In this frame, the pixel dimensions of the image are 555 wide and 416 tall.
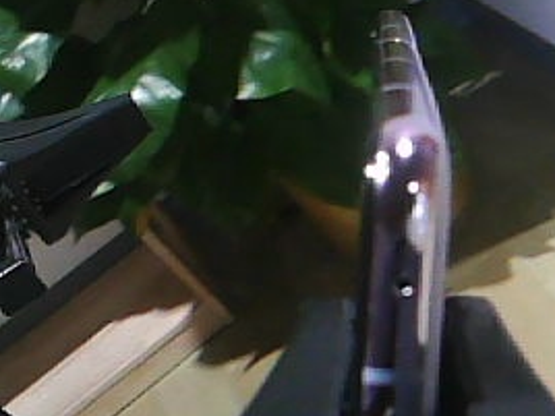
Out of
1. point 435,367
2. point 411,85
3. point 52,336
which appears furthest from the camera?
point 52,336

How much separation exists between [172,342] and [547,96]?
0.82 metres

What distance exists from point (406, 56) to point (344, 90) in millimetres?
1179

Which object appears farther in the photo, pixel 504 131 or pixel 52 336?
pixel 52 336

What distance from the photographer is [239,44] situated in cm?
126.7

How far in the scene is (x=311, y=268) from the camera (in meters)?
1.90

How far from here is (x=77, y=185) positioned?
0.51 meters

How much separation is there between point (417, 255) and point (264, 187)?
136.4 centimetres

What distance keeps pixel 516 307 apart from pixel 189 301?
63.6 cm

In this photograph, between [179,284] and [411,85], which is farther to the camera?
[179,284]

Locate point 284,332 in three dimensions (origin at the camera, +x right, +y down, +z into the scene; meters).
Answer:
(0.016, 0.217, 1.825)

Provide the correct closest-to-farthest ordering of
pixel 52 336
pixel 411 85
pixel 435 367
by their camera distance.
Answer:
pixel 435 367
pixel 411 85
pixel 52 336

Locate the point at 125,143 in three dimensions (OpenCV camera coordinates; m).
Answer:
(-0.075, -0.032, 0.519)

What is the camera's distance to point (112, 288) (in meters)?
2.07

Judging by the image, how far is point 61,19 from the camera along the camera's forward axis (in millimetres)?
1224

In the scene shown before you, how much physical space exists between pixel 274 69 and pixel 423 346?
3.810 feet

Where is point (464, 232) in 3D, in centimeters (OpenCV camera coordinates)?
(30.9, 4.3, 166.9)

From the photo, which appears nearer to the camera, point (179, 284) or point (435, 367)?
point (435, 367)

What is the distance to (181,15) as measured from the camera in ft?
3.99

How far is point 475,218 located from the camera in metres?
1.75

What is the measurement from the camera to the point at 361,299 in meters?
0.10

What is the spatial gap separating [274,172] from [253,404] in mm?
1384

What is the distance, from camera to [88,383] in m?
1.92
